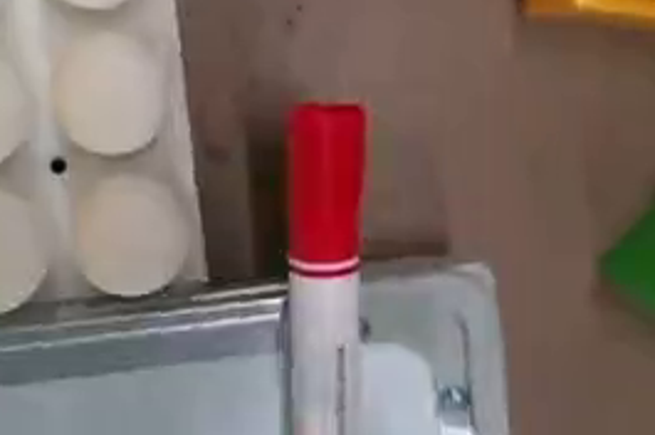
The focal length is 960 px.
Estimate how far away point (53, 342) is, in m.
0.22
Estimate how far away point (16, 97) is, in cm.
20.5
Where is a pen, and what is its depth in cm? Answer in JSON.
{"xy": [325, 132], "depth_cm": 19.5}
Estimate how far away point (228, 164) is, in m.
0.25
